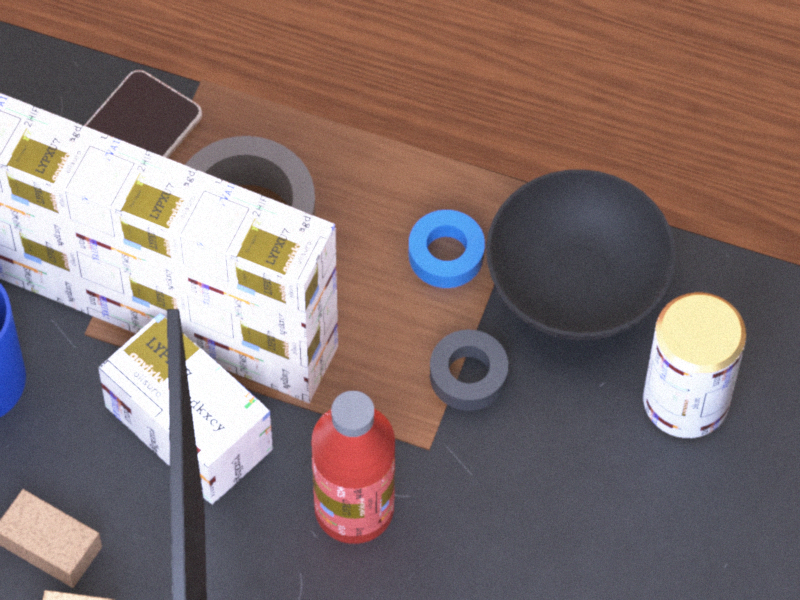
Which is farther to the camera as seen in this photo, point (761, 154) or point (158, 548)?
point (761, 154)

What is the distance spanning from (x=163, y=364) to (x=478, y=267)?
272 mm

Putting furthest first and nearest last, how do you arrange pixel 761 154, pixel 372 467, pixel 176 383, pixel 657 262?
1. pixel 761 154
2. pixel 657 262
3. pixel 372 467
4. pixel 176 383

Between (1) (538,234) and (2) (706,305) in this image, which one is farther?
(1) (538,234)

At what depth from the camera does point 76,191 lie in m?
2.161

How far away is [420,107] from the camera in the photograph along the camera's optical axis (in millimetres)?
3310

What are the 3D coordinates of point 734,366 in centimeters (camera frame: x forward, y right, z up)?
(220.6, 24.5, -4.9)

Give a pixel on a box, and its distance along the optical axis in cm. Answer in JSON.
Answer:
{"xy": [48, 538], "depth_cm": 222.3}

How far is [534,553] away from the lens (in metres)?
2.252

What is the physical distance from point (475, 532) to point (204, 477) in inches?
8.20

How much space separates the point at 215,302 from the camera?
2218mm

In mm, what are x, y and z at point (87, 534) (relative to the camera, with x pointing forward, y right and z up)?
(2225, -231, -173)

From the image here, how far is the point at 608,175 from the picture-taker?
7.688 ft

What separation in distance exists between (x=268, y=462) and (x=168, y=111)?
31.5 cm

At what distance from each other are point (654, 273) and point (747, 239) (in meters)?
0.922

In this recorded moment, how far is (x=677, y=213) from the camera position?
3251 mm

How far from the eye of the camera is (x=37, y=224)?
2.233 metres

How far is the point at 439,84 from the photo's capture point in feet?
10.903
